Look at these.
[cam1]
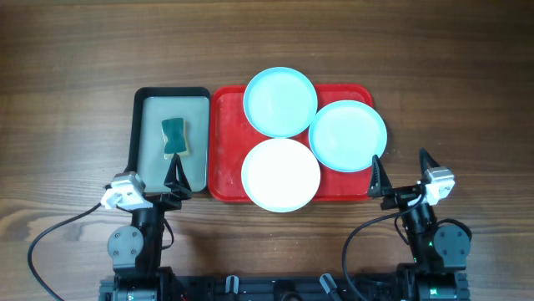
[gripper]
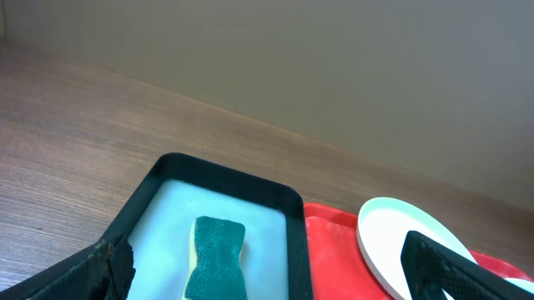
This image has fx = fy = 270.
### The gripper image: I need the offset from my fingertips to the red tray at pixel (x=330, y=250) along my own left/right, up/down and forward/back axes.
right by 8.1 centimeters; down by 19.4 centimeters; forward by 18.3 centimeters

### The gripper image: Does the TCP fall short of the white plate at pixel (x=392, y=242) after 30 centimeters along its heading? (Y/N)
N

